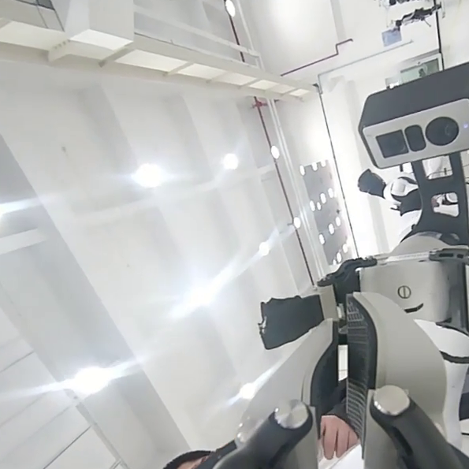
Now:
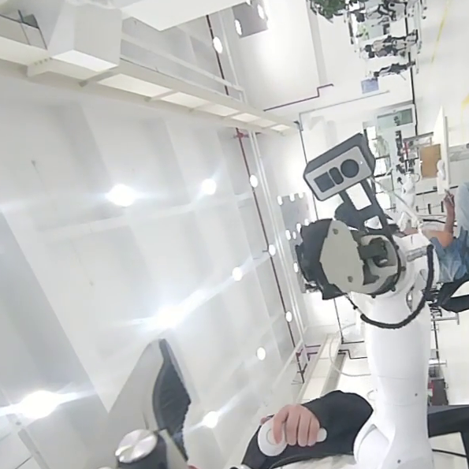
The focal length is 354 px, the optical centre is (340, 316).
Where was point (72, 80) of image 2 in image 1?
[91, 60]
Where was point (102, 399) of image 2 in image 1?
[148, 375]
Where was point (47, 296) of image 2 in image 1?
[89, 280]
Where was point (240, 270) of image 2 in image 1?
[267, 245]
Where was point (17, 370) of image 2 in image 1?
[70, 350]
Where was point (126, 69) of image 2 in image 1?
[141, 44]
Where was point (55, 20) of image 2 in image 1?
out of view
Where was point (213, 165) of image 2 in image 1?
[234, 139]
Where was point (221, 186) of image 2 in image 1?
[243, 160]
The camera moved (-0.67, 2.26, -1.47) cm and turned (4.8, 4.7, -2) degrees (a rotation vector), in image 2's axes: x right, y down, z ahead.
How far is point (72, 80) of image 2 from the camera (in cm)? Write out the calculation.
Match in image 1: (91, 60)
Lens distortion: small
With the camera's turn undone = (91, 60) rotated by (-4.8, -4.7, 2) degrees = (70, 80)
Shift in x = 70 − 72 = -2 px, too small to triangulate
Estimated depth ≈ 490.8 cm
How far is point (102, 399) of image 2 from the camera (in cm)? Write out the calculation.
Match in image 1: (148, 375)
Lens distortion: small
With the camera's turn undone = (148, 375) rotated by (-4.8, -4.7, 2) degrees = (102, 402)
Shift in y = 402 − 399 = 3 px, too small to triangulate
Estimated depth ≈ 465.2 cm
